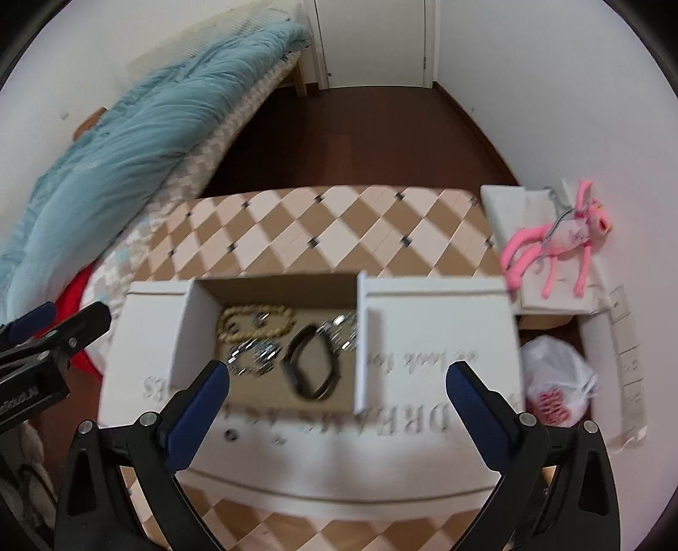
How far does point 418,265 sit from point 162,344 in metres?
0.353

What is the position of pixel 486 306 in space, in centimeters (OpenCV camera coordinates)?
(17.8, 2.1, 27.3)

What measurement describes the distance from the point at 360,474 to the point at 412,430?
68 mm

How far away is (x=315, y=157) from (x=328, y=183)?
0.229 meters

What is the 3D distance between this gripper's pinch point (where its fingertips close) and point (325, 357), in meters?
0.142

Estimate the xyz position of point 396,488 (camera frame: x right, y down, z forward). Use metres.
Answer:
(0.058, 0.194, 0.195)

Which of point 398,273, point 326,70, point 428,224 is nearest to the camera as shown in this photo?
point 398,273

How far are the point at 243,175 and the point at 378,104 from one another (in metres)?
1.072

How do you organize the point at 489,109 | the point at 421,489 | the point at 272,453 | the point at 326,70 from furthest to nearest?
the point at 326,70 > the point at 489,109 > the point at 272,453 > the point at 421,489

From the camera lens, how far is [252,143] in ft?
4.389

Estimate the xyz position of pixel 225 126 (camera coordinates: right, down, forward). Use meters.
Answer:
(-0.329, -0.479, 0.617)

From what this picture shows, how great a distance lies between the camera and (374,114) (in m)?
1.375

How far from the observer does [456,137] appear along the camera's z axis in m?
1.201

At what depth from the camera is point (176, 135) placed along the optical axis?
1.350 ft

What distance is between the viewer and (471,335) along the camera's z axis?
0.853 feet

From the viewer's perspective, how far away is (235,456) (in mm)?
222

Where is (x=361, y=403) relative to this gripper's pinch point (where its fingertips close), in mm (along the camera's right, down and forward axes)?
(17, 47, 47)

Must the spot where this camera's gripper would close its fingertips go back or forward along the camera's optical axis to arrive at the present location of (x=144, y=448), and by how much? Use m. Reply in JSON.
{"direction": "back", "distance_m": 0.081}

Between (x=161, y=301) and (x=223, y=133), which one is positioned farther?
(x=223, y=133)

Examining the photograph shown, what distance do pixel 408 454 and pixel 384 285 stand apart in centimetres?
18.9

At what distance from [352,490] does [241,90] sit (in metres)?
1.034

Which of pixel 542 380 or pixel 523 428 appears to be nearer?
pixel 523 428

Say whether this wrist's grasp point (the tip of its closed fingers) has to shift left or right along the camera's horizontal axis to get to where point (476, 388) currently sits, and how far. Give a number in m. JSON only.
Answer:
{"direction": "right", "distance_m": 0.050}

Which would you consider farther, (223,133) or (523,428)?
(223,133)

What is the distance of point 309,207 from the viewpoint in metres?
0.373

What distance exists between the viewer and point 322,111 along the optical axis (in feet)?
4.789

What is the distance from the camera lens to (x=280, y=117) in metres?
1.480
